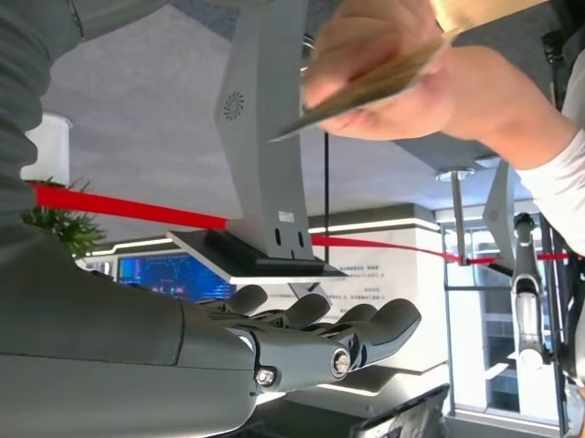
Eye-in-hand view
shallower of the surface at (521, 224) and the surface at (60, 73): The surface at (521, 224)
the surface at (522, 296) behind the surface at (316, 274) (depth): 0.4 m
range to the surface at (526, 319): 1.6 m
the surface at (560, 194) distance from viewpoint: 0.5 m
the surface at (572, 286) distance from lens: 1.5 m
